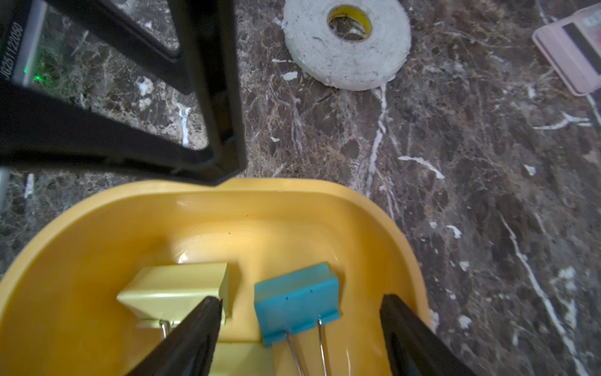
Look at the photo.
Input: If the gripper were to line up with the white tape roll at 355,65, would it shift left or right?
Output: Right.
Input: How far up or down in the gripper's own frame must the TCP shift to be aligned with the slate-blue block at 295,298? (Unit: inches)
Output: 0.9 inches down.
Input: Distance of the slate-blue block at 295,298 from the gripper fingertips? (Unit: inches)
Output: About 1.3 inches.
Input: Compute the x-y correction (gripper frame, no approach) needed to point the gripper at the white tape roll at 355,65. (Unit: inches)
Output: 1.9 inches right, 3.7 inches up.
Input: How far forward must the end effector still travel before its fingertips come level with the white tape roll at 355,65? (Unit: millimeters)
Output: About 148 millimeters.
